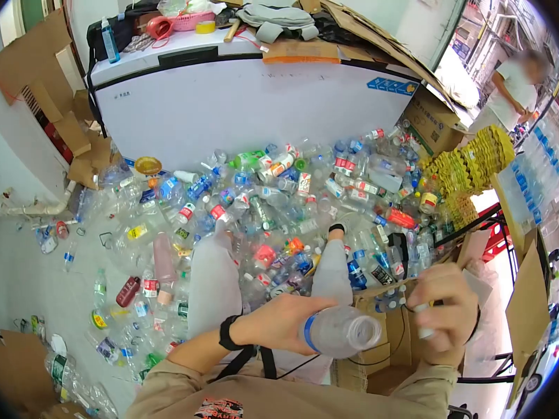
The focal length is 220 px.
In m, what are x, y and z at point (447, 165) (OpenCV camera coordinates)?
(1.154, -0.282, 1.117)

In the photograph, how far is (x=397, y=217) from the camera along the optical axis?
1.18m

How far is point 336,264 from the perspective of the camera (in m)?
0.87

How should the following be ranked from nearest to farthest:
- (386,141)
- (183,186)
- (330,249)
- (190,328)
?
(190,328) → (330,249) → (183,186) → (386,141)

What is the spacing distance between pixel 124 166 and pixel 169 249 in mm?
662

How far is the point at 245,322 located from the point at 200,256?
0.29 meters

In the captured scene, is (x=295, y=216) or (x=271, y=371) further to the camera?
(x=295, y=216)

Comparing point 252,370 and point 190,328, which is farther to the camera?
point 190,328

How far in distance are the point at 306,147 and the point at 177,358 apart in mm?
1221

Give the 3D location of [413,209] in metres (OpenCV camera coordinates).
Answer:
(0.820, 0.005, 1.126)

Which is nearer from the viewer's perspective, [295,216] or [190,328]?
[190,328]

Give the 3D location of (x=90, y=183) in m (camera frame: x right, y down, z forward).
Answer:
(-1.333, -0.172, 1.068)

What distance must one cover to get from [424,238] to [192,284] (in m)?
1.37

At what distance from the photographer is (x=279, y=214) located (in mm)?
1018

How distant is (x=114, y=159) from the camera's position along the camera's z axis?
120.3cm

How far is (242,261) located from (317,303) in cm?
69.5

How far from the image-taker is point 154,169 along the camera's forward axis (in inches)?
41.95

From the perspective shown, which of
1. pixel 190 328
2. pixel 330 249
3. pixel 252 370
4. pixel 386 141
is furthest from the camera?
pixel 386 141

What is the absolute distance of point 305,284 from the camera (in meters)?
0.94

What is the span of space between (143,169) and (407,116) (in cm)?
190.0

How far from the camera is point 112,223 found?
988 millimetres

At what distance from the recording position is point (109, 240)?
0.91 meters

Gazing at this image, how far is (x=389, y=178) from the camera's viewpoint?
124.2 cm
